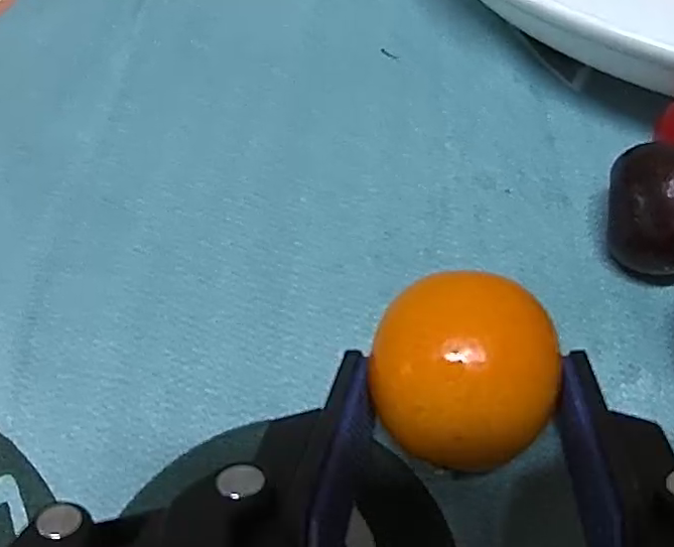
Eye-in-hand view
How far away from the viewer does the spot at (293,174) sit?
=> Roughly 175 millimeters from the viewpoint.
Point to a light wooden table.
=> I can't tell, because I don't see any light wooden table.
